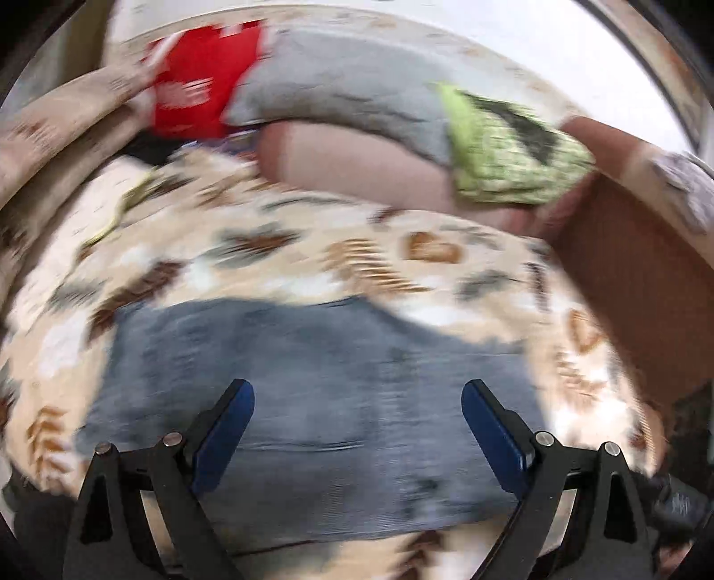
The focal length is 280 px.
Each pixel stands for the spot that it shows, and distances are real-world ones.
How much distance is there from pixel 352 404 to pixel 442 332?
14.9cm

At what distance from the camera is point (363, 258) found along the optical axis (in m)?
0.41

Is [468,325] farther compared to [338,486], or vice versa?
[468,325]

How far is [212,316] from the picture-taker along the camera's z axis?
21.6 cm

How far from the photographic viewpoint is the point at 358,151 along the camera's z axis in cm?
57.8

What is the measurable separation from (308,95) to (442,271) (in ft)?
1.64

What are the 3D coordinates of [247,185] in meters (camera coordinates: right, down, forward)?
(-0.242, -0.274, 0.541)

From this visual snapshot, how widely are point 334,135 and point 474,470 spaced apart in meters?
0.68

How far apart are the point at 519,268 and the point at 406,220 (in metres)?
0.27

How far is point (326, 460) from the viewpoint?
18.2 cm

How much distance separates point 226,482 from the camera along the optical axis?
5.79 inches

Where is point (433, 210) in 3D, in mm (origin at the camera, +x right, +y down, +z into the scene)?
(198, -246, 650)

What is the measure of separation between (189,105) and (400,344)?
700 mm

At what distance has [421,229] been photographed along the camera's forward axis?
53.5cm

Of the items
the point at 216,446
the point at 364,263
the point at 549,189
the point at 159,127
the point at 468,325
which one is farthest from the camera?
the point at 549,189

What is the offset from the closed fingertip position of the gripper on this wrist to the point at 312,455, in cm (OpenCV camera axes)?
(-3.2, 7.5, 5.1)

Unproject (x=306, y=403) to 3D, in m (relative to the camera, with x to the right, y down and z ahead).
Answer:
(-0.040, 0.079, 0.214)

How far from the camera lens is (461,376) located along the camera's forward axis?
0.28 meters

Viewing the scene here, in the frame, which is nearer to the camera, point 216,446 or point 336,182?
point 216,446

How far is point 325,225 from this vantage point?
46.1 cm

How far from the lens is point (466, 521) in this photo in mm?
163

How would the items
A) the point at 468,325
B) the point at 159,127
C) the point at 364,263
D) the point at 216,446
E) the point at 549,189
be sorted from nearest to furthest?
the point at 216,446, the point at 468,325, the point at 364,263, the point at 159,127, the point at 549,189

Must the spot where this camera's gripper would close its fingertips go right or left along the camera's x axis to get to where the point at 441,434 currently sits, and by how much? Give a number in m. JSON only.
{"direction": "right", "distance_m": 0.077}

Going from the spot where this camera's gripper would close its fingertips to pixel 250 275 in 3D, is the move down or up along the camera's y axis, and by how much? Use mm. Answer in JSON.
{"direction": "up", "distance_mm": 74}

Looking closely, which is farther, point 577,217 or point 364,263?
point 577,217

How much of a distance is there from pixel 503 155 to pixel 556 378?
49.9 centimetres

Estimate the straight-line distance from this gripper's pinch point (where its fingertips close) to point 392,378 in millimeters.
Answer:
135
